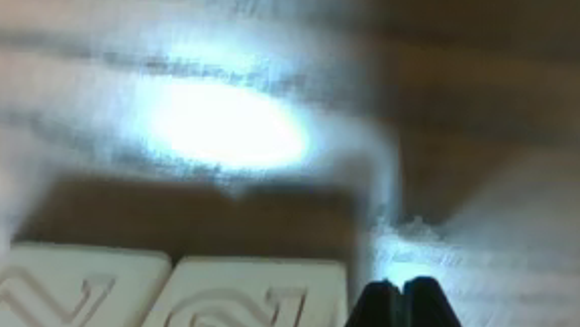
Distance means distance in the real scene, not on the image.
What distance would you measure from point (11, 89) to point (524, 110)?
3.16 inches

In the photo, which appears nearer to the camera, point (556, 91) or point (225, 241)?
point (556, 91)

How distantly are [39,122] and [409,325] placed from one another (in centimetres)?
6.8

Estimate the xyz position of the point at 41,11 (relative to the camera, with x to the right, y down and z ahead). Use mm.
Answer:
(-37, -23, 103)

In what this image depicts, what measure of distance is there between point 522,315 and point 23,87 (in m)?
0.090

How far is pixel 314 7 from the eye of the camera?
94mm

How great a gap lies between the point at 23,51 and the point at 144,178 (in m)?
0.027

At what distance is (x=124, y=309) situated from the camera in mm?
108

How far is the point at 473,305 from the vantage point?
0.369 ft

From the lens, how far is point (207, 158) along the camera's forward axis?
109 millimetres

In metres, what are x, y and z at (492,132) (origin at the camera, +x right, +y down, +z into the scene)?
(0.031, -0.005, 0.097)

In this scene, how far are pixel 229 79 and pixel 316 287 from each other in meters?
0.036

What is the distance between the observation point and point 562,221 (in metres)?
0.102

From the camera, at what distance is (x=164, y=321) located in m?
0.105

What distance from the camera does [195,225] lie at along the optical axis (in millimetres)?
116

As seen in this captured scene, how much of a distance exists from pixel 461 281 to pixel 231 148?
0.044 meters

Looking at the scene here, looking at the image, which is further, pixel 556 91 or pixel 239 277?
pixel 239 277

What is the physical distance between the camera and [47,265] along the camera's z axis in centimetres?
11.8

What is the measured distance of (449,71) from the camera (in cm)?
9.4

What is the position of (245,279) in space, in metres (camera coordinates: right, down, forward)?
(-0.007, 0.019, 0.112)
